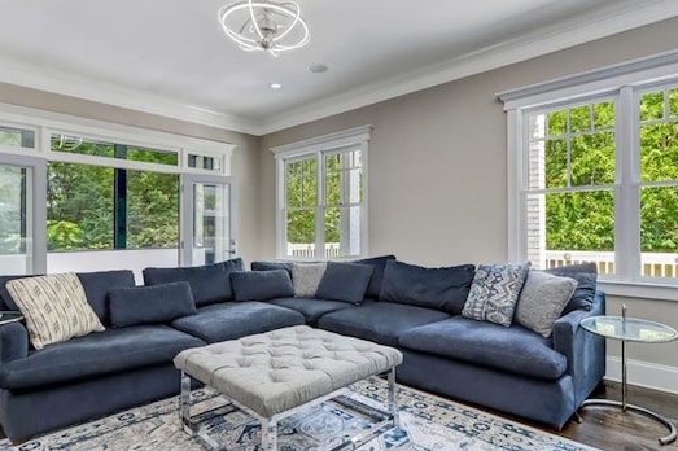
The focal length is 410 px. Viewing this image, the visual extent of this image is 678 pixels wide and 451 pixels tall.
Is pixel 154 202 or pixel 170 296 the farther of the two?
pixel 154 202

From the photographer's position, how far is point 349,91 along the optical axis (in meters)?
4.98

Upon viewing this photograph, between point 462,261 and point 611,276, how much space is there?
1.29 m

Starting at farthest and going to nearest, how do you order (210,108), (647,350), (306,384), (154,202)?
(154,202), (210,108), (647,350), (306,384)

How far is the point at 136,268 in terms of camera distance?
7.31 m

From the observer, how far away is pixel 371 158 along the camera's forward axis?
4940 millimetres

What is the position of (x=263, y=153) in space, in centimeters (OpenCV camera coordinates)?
(-117, -113, 651)

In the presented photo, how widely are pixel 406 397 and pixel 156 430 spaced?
1615 millimetres

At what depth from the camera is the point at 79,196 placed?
7227 mm

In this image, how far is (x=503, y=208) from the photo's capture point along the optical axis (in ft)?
12.2

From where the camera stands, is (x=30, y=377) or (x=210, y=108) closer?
(x=30, y=377)

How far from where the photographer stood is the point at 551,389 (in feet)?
7.51

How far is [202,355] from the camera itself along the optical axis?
2.35 meters

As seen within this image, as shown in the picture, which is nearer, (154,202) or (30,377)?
(30,377)

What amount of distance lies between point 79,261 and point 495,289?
267 inches

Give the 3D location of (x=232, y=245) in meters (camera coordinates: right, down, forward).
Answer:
(-1.58, 0.31, 6.15)

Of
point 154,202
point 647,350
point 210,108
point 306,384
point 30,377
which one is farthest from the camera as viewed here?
point 154,202

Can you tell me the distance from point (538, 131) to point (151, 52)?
3709 mm

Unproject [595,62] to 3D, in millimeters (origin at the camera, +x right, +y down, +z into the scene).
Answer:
(2081, -1313, 3218)

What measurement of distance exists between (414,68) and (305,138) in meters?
2.00

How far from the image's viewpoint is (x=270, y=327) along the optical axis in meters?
3.53

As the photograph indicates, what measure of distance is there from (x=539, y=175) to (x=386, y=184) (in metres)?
1.68

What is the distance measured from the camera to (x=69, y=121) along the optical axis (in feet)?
15.3
